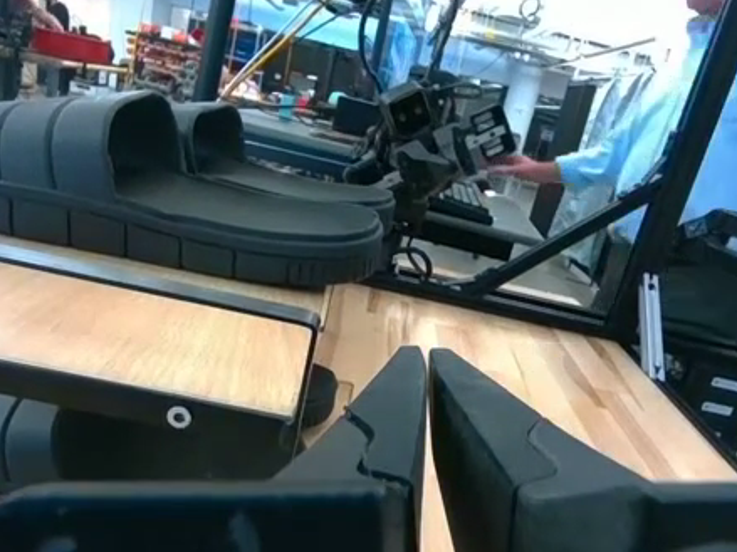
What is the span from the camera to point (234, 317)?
22.0 centimetres

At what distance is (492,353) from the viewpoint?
0.613 metres

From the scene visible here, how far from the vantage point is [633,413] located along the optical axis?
0.545m

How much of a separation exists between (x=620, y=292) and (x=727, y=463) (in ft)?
0.896

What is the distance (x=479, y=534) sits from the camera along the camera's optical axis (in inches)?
2.75

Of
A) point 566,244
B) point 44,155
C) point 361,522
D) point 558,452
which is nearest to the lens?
point 361,522

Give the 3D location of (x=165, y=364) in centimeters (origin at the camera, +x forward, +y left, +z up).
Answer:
(18.2, 6.8, -3.0)

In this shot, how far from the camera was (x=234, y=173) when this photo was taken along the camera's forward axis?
0.370 m

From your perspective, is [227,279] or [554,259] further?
[554,259]

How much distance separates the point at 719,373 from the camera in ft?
2.547

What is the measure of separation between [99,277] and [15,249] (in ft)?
0.144

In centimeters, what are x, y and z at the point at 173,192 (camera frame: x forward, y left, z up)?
(28.4, 10.1, 4.4)

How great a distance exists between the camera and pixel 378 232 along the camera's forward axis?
296 mm

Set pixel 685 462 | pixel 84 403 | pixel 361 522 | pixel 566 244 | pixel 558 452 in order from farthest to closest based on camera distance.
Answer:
pixel 566 244
pixel 685 462
pixel 84 403
pixel 558 452
pixel 361 522

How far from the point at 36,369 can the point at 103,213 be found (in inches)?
4.14

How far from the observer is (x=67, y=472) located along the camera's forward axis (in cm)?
27.6

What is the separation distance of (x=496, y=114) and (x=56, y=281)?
17.51 inches

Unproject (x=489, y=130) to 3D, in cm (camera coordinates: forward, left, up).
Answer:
(54.3, -12.2, 14.7)

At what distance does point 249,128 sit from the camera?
3.424 ft

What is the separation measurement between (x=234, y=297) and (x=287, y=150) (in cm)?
84.6

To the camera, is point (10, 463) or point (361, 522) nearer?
point (361, 522)

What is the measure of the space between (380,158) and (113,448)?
15.14 inches

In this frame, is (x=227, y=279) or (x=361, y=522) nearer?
(x=361, y=522)
